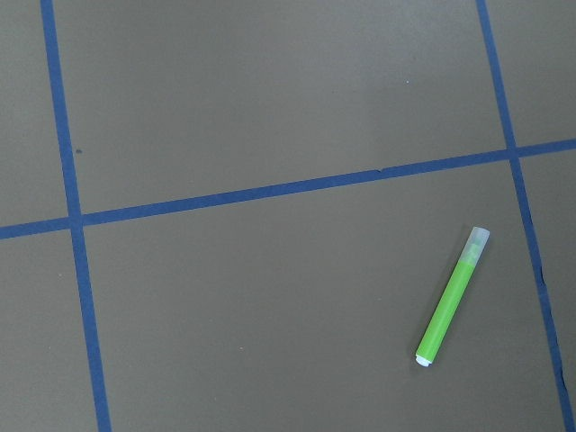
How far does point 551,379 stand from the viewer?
1.278 ft

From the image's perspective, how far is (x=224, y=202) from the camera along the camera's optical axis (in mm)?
370

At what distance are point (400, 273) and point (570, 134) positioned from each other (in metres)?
0.224

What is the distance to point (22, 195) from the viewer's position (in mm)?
351

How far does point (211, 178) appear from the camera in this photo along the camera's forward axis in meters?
0.370

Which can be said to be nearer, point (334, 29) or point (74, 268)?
point (74, 268)

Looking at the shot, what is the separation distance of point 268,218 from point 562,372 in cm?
31.3

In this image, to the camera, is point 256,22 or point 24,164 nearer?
point 24,164

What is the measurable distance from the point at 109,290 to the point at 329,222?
0.199 metres

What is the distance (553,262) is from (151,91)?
0.407 metres

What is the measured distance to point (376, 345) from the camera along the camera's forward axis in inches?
14.74

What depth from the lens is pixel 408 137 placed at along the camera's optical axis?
0.394 meters

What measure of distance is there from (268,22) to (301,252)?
215 mm

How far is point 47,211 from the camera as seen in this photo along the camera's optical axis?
1.156ft

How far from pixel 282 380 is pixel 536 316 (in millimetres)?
246

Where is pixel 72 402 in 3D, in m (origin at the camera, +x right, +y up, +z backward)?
(-0.178, -0.152, -0.343)

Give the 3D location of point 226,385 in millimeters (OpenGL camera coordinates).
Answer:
(-53, -144, -357)

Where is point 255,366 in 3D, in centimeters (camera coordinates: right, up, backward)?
(-2.8, -12.9, -36.1)

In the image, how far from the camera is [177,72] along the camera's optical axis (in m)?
0.374

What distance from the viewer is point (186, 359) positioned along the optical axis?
35.5 cm

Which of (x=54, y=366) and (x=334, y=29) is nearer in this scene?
(x=54, y=366)
